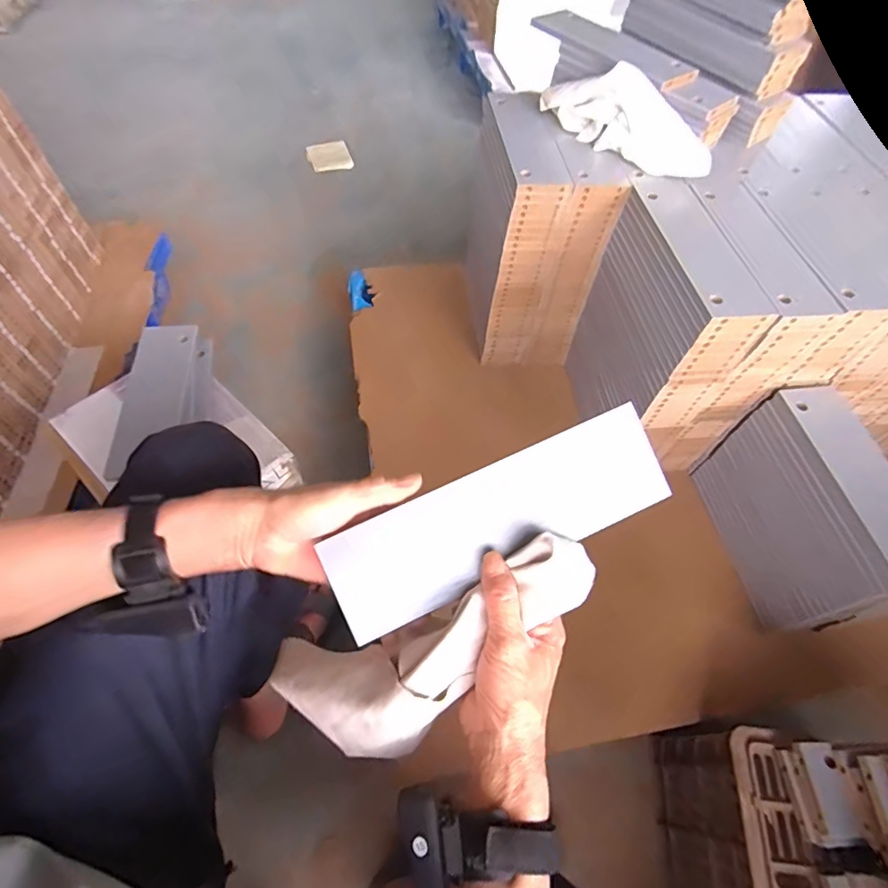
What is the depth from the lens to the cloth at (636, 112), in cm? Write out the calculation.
Edge pixels: (582, 79), (699, 178)
Physical span parallel to the image plane ~ 21.9 cm
Span in pixels = sqrt((699 - 582)**2 + (178 - 79)**2) = 153 px
Focal length ~ 500 px
Distance = focal length * physical span / span in pixels = 500 * 21.9 / 153 = 71.6 cm
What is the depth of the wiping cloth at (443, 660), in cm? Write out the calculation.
Edge pixels: (283, 699), (595, 569)
Physical span parallel to the image plane ~ 25.8 cm
Span in pixels = sqrt((595 - 283)**2 + (699 - 569)**2) = 338 px
Distance = focal length * physical span / span in pixels = 500 * 25.8 / 338 = 38.2 cm
